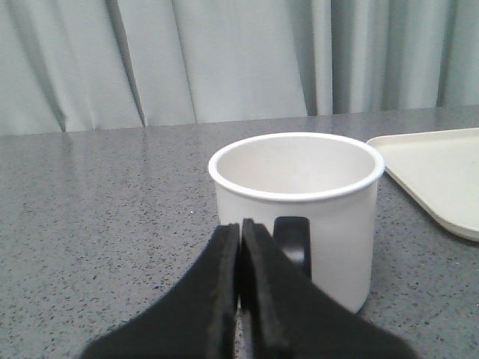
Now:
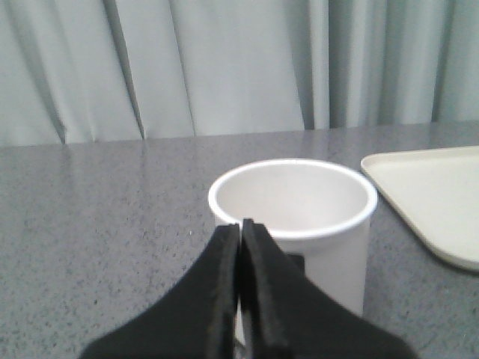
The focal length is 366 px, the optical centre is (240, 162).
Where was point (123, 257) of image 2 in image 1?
[123, 235]
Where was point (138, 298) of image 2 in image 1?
[138, 273]
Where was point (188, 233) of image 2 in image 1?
[190, 213]
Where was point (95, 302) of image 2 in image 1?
[94, 277]
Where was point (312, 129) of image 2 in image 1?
[315, 115]
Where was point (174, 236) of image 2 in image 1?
[176, 215]
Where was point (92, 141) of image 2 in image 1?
[92, 129]
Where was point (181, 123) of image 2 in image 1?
[182, 111]
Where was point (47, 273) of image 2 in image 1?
[45, 251]
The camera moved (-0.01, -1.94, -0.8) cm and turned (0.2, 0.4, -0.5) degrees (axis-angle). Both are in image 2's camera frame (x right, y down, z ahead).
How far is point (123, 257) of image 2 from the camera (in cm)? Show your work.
In image 1: (123, 235)
Lens distortion: small
With the camera's turn undone = (123, 235) rotated by (-0.2, -0.4, 0.5) degrees = (119, 235)
Shift in y = 235 - 257 = -22 px
Pixels from centre = 235 - 162 = 73 px
Depth = (focal length × move down - pixels from centre × move ahead) / shift = (366 × (-1.94) - 73 × (-0.8)) / (-22) = (-710.04 - (-58.4)) / (-22) = -651.64 / (-22) = 29.6 cm
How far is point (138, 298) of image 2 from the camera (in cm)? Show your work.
In image 1: (138, 273)
Lens distortion: small
With the camera's turn undone = (138, 273) rotated by (-0.2, -0.4, 0.5) degrees = (134, 274)
Shift in y = 274 - 298 = -24 px
Pixels from centre = 274 - 162 = 112 px
Depth = (focal length × move down - pixels from centre × move ahead) / shift = (366 × (-1.94) - 112 × (-0.8)) / (-24) = (-710.04 - (-89.6)) / (-24) = -620.44 / (-24) = 25.9 cm
